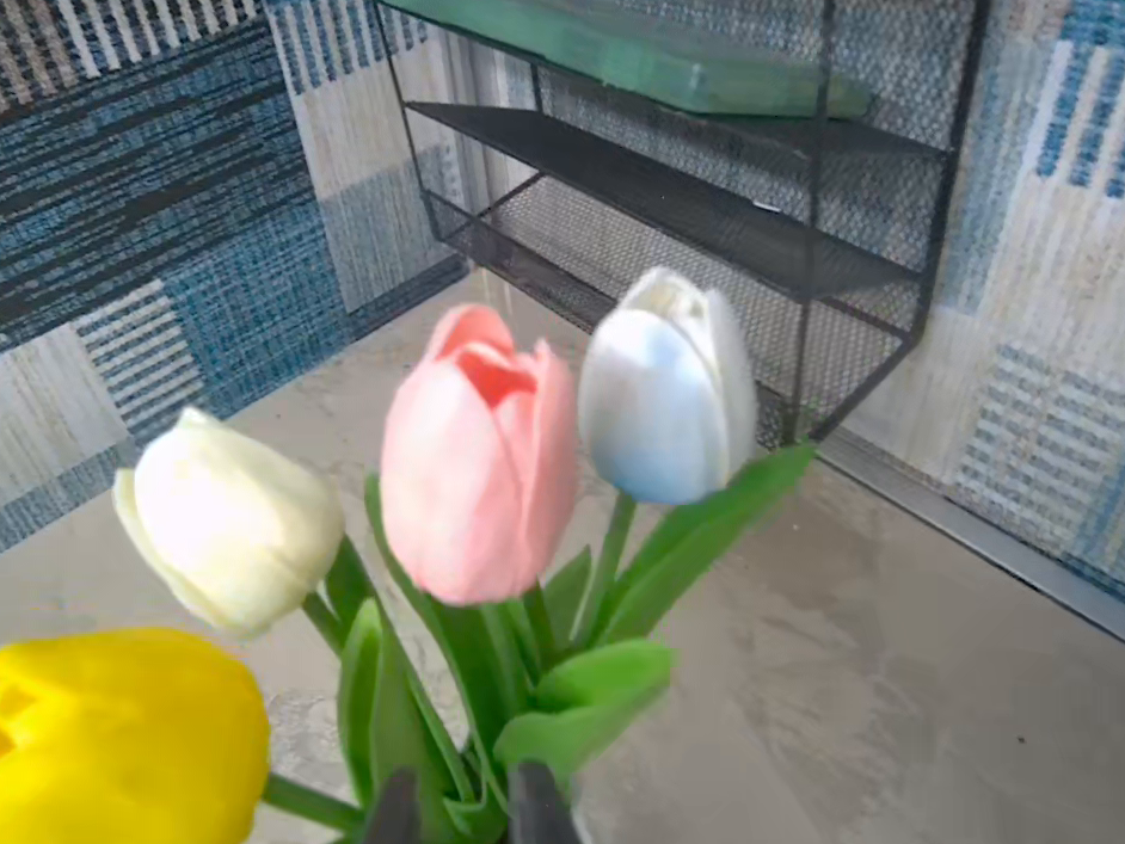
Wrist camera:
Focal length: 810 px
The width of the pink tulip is 3.0cm.
